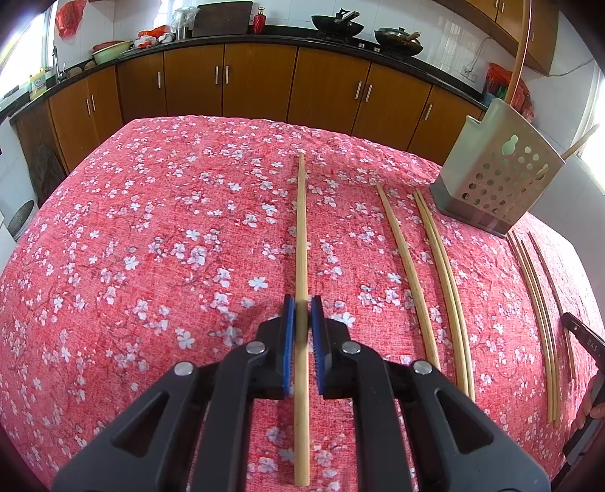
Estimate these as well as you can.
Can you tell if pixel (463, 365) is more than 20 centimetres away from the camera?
No.
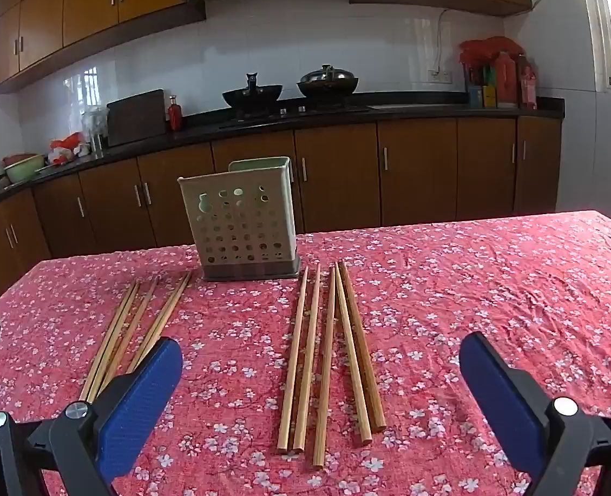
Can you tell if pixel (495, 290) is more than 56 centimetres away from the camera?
No.
